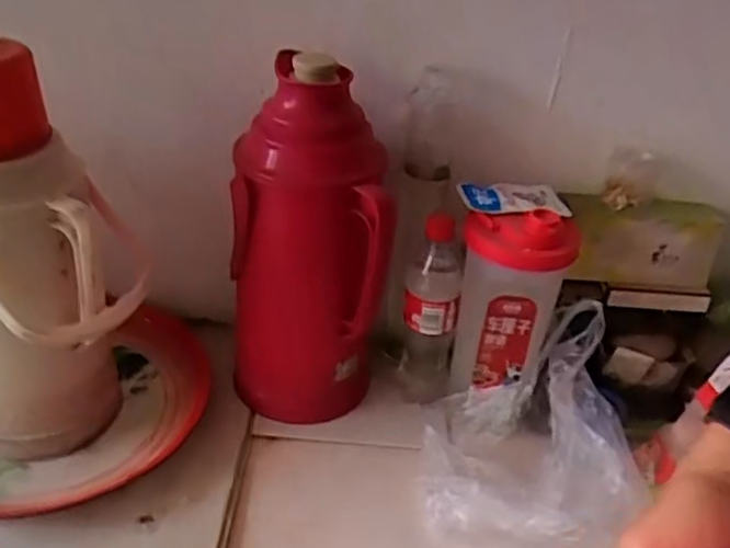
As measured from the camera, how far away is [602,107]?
0.816 metres

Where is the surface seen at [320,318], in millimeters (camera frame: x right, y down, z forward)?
(-47, 47, 743)

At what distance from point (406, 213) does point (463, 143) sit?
0.370ft

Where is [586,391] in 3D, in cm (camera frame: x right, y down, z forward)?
(23.6, 12.6, 74.7)

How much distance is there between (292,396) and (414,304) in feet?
0.576

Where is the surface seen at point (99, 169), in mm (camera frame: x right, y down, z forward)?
(-304, -120, 802)

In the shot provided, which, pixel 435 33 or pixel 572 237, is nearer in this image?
pixel 435 33

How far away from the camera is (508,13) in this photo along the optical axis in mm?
589

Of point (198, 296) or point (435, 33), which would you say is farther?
point (198, 296)

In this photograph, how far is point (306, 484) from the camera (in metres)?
0.742

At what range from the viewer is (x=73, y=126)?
0.764 metres

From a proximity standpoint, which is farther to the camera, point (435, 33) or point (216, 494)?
point (216, 494)

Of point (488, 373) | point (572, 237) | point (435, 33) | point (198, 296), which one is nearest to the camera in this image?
point (435, 33)

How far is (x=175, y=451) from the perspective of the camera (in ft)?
2.382

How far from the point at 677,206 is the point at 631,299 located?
117 mm

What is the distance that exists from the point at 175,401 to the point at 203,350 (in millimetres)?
120

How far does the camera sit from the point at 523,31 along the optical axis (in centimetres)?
64.5

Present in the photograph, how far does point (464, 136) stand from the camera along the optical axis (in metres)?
0.787

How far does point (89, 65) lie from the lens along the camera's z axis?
2.305 ft

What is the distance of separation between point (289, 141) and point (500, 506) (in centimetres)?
39.5

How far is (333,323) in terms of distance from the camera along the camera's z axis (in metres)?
0.748

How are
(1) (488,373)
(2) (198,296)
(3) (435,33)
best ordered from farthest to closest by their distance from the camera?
1. (2) (198,296)
2. (1) (488,373)
3. (3) (435,33)

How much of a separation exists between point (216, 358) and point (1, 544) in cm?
34.1
